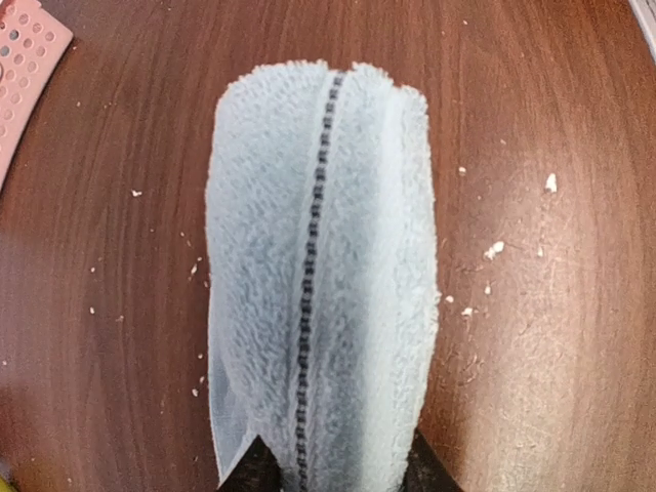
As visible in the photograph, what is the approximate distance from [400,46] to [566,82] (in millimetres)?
70

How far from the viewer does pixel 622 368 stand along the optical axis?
0.293 ft

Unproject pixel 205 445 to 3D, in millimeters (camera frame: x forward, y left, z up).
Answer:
(125, 56, -80)

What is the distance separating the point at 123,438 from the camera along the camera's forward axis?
0.449 feet

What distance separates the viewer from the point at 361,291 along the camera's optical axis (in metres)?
0.067

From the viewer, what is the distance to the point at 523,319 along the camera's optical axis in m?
0.101

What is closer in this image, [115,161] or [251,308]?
[251,308]

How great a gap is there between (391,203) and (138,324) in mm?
131

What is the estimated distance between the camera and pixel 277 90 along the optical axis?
7.2cm

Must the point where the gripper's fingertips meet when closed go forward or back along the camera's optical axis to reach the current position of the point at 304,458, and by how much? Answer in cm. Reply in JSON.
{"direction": "back", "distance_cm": 2.9}

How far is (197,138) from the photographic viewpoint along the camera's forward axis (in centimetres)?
14.2

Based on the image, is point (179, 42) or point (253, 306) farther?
point (179, 42)

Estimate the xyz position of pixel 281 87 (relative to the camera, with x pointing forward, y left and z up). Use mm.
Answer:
(72, 13, 39)

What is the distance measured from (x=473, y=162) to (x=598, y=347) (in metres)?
0.079

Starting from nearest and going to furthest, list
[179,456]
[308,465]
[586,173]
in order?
[308,465]
[586,173]
[179,456]

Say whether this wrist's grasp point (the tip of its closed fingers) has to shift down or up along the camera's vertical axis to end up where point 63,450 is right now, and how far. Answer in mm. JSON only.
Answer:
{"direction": "down", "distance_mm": 73}

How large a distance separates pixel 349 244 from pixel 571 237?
85 mm

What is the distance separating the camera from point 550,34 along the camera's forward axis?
10.7 cm

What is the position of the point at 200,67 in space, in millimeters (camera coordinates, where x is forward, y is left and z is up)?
(148, 69, 96)

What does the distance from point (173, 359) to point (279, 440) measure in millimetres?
89

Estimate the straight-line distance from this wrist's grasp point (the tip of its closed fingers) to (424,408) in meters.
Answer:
0.031

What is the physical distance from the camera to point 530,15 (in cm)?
11.0

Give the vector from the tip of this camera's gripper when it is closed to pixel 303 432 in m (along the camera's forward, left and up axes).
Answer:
(-0.029, 0.008, 0.017)

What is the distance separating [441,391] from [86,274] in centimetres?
18.0

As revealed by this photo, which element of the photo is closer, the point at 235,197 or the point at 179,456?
the point at 235,197

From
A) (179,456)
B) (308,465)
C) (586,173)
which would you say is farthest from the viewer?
(179,456)

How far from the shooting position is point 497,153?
0.109 m
